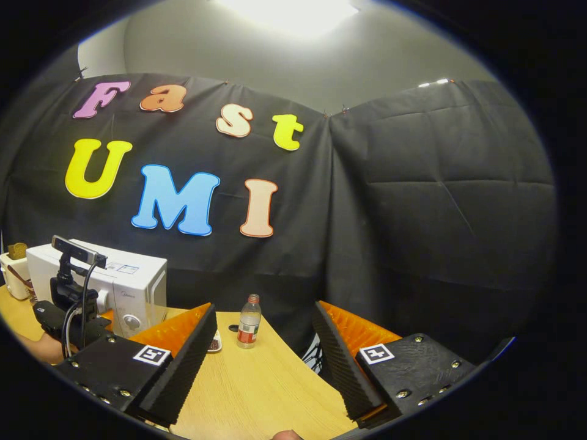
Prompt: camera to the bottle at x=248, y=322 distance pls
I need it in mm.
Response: 467 millimetres

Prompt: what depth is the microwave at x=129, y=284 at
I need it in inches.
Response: 11.1 inches

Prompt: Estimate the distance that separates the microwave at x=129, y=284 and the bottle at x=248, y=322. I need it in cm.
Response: 33.6 centimetres

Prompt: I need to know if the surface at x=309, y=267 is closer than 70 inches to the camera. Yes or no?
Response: Yes

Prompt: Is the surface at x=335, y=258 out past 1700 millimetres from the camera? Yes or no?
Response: No

